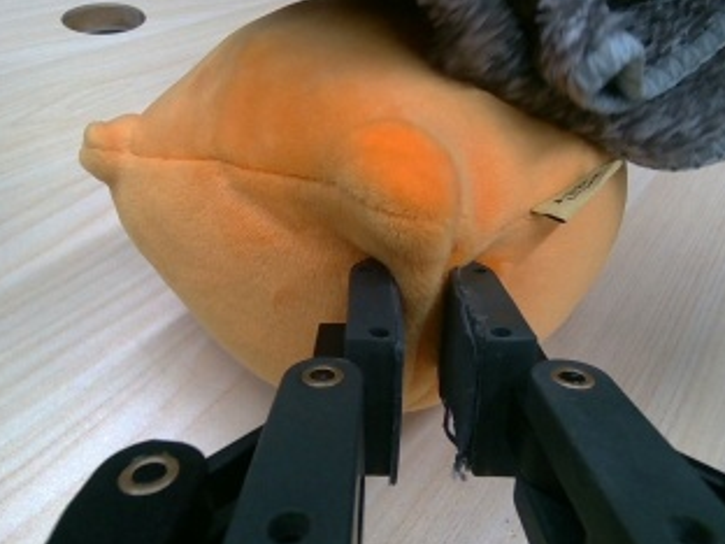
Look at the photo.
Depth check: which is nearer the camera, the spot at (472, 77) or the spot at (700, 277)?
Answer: the spot at (472, 77)
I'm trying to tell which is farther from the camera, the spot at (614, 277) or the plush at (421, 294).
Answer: the spot at (614, 277)
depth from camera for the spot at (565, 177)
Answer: roughly 10.6 cm
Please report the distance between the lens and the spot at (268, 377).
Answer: roughly 12.9 cm
